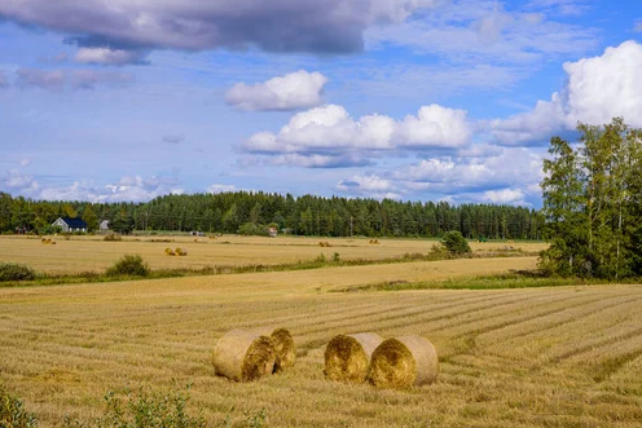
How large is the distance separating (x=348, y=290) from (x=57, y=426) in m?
33.7

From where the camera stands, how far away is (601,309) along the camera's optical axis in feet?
96.0

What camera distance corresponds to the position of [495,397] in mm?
13487

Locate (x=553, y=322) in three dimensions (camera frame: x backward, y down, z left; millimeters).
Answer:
(-24783, 3889, -8307)

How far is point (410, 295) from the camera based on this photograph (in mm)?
38114

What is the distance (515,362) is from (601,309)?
45.2 feet

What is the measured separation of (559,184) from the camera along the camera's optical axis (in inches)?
2234

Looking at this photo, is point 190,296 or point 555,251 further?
point 555,251

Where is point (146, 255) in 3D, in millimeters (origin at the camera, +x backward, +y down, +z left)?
(-78318, 4595, 19323)

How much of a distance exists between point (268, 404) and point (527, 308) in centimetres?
1933

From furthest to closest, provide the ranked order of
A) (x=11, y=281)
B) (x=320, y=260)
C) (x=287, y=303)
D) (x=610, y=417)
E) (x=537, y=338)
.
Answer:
(x=320, y=260) → (x=11, y=281) → (x=287, y=303) → (x=537, y=338) → (x=610, y=417)

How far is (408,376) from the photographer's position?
14.7 meters

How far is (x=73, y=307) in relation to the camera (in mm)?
31308

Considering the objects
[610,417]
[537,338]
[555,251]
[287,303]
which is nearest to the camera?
[610,417]

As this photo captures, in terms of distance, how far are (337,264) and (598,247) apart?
86.5ft

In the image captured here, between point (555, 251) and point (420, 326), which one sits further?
point (555, 251)

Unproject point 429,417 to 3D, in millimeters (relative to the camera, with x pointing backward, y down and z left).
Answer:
(-12197, 3546, -1888)

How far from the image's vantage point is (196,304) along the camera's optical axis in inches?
1276

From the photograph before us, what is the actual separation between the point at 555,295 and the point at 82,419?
30.0m

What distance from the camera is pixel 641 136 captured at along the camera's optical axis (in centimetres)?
5876

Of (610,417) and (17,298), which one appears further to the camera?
(17,298)

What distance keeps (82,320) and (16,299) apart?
11837 mm

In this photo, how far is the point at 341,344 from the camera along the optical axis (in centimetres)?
1590
